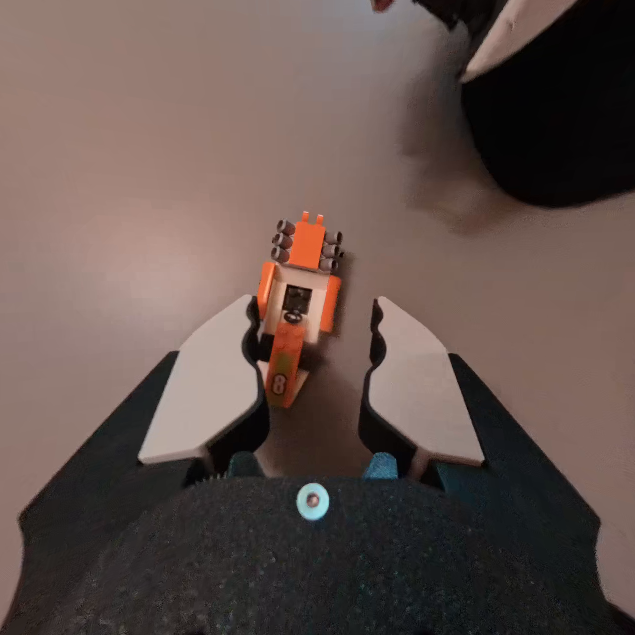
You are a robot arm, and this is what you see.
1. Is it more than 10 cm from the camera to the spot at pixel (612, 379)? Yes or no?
Yes
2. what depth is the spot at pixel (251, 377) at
8.0 cm
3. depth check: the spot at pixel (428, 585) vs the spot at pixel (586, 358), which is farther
The spot at pixel (586, 358)
